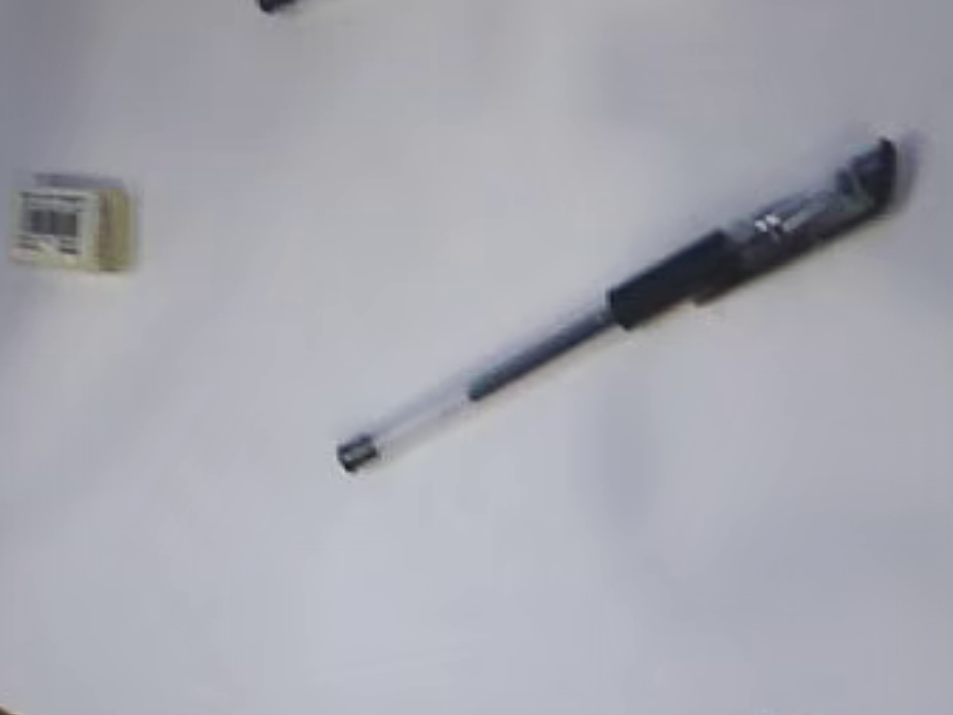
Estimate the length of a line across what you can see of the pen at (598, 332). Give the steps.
Real size ~ 14.9 cm
Endpoints: (348, 470), (898, 167)
Size in pixels = sqrt((898 - 348)**2 + (470 - 167)**2) = 628 px
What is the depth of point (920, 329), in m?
0.288
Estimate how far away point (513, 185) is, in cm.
32.9
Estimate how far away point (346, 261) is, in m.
0.353
